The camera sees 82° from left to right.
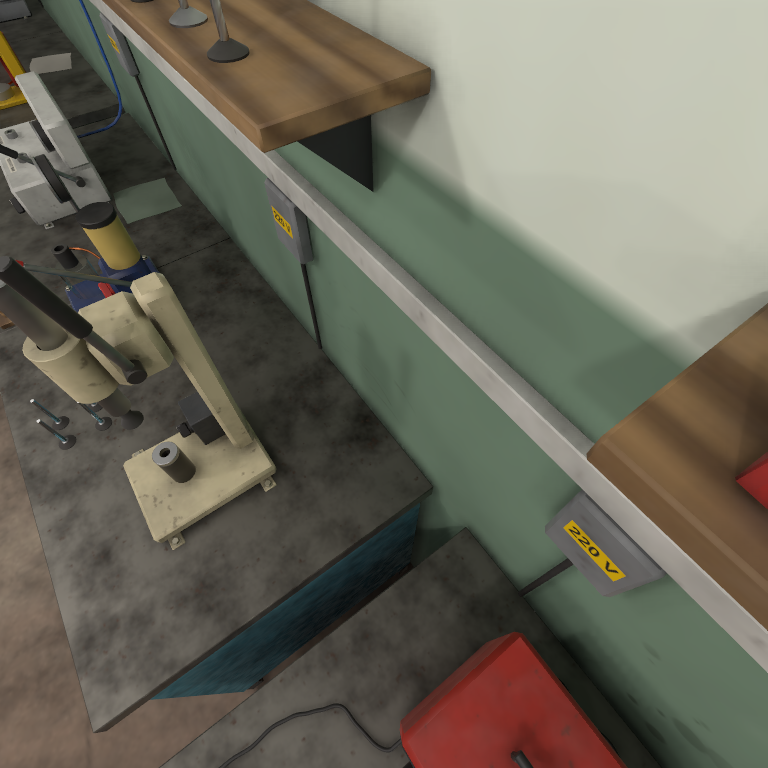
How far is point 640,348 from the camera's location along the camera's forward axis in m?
0.333

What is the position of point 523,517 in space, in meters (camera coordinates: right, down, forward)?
(0.205, 0.196, 0.649)

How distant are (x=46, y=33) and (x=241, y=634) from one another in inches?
123.02

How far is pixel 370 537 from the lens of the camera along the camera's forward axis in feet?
2.937

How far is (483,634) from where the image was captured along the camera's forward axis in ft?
2.533

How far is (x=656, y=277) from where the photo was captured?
29.5 centimetres

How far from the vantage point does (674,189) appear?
0.259m

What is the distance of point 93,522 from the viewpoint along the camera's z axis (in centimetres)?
88.8

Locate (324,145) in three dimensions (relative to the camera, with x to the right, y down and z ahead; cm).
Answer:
(-6.1, -24.6, 45.6)

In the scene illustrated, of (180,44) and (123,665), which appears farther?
(123,665)

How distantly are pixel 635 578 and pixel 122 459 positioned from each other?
975 millimetres

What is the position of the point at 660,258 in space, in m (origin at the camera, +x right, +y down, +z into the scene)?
(0.179, -0.081, 0.286)

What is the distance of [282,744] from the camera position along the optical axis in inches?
27.23

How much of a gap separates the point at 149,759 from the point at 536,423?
1652mm

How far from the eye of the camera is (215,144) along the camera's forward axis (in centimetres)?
101.5

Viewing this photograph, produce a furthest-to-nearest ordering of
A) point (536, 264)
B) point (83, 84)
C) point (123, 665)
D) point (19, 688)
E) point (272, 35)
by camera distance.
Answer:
point (83, 84), point (19, 688), point (123, 665), point (272, 35), point (536, 264)

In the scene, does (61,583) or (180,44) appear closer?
(180,44)

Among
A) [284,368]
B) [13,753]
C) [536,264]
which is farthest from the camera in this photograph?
[13,753]

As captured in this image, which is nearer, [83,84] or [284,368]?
[284,368]

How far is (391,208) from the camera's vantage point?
0.526m

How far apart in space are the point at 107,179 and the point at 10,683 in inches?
68.02

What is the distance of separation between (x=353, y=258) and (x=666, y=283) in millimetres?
430

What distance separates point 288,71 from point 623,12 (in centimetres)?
24.7
